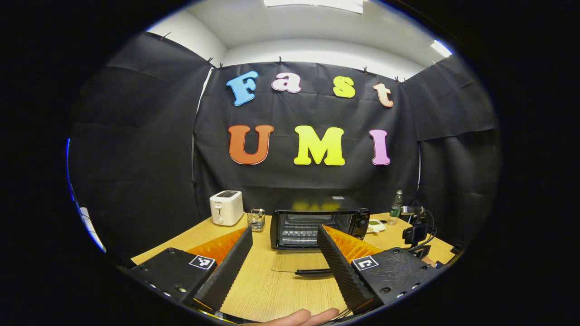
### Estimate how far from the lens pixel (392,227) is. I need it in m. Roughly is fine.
0.51 m.

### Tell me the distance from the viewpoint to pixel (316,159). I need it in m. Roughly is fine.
0.87 m.

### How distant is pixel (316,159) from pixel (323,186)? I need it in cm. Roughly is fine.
19 cm.

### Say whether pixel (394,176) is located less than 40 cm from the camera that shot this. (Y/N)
N.

